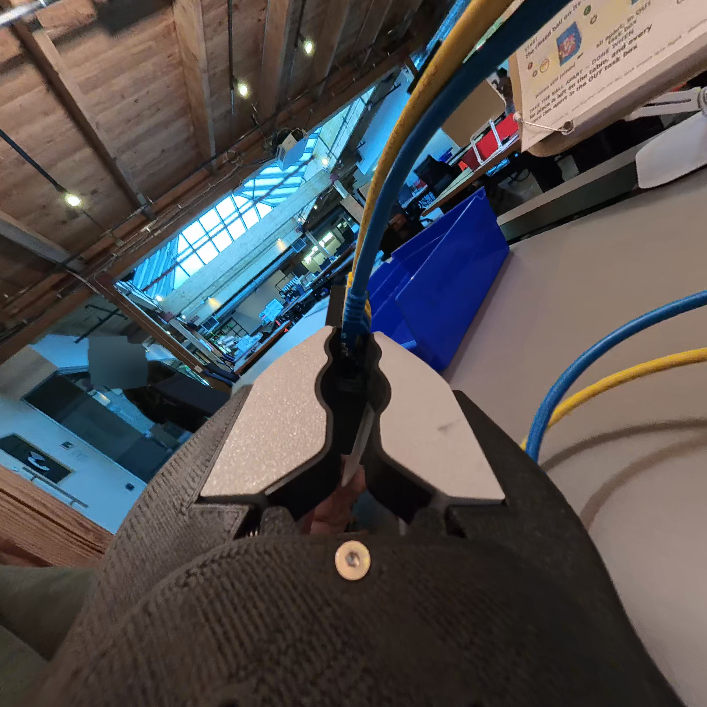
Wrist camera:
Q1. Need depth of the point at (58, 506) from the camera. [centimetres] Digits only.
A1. 64.9

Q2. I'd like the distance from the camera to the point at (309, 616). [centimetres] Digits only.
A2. 4.4

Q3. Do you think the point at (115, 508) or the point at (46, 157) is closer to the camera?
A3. point at (46, 157)

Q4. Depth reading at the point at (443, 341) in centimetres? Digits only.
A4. 33.3

